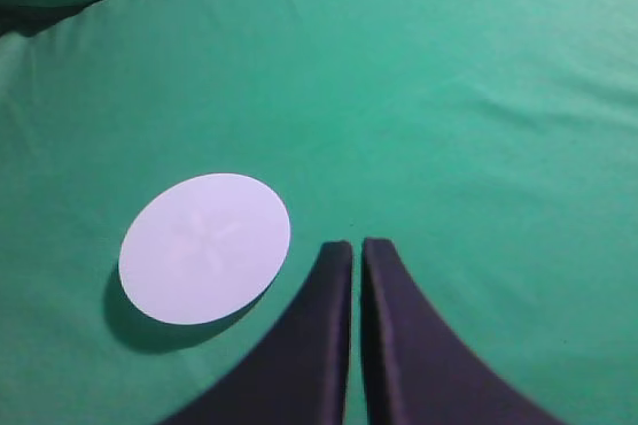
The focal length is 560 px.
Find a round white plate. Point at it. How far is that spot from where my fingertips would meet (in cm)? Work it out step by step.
Where the fingertips would meet: at (359, 283), depth: about 12.0 cm
Round white plate: at (204, 248), depth: about 39.0 cm
Ahead = object depth - fingertip depth = 39.0 - 12.0 = 27.0 cm
Right of the fingertips: about -10.2 cm
Down from the fingertips: about 4.7 cm
Total distance = sqrt(ahead^2 + right^2 + down^2) = sqrt(27.0^2 + (-10.2)^2 + 4.7^2) = 29.2 cm
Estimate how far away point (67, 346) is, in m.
0.376
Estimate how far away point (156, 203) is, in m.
0.418
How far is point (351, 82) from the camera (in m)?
0.476
